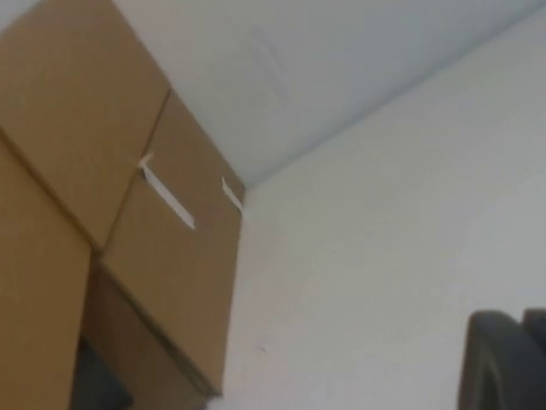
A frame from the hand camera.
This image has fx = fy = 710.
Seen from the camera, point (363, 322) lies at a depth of 19.0 in.
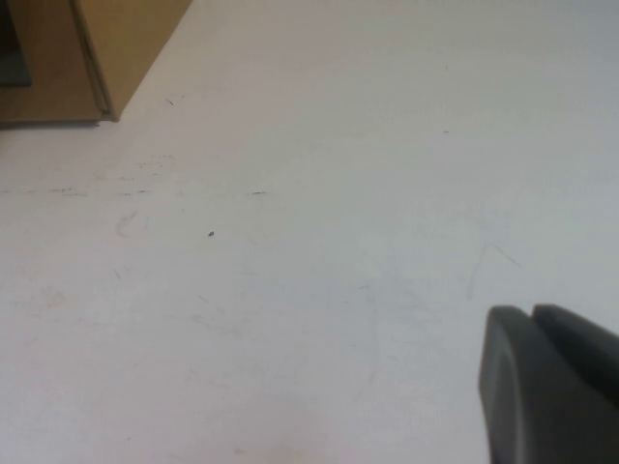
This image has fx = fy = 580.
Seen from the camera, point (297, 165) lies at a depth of 15.6 in.
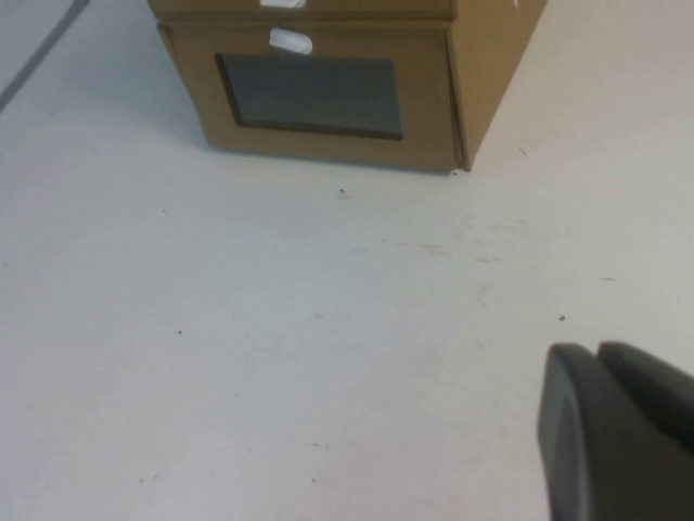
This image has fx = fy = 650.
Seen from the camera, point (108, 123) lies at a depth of 29.8 in.
